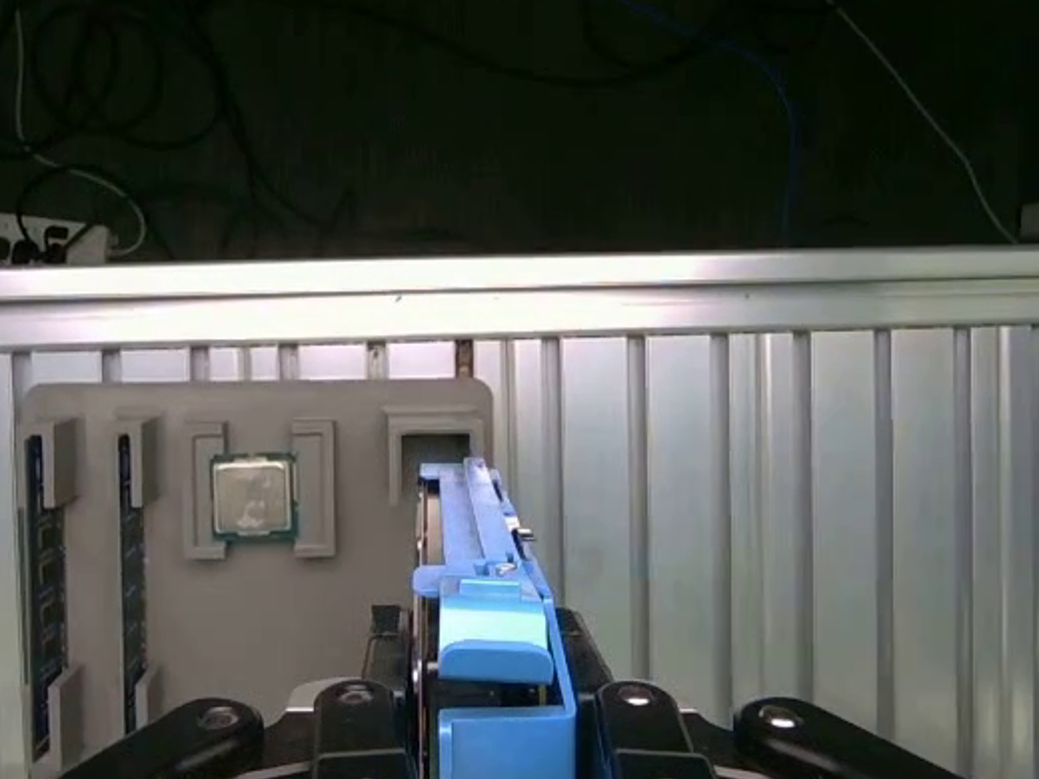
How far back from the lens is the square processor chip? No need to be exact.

approximately 34 cm

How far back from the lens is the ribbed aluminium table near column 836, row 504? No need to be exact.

approximately 37 cm

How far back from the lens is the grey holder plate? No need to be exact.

approximately 35 cm

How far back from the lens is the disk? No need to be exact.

approximately 18 cm

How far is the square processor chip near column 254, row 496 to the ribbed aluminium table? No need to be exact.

approximately 27 cm

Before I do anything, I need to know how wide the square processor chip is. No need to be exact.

approximately 4 cm

